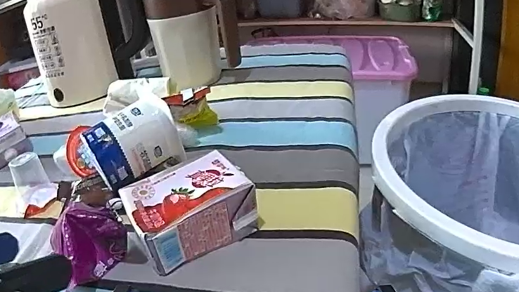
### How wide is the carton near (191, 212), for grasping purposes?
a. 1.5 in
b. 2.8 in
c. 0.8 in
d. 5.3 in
b

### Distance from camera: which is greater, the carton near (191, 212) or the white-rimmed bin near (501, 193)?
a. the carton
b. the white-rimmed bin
b

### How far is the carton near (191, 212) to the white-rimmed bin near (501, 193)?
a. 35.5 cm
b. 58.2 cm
a

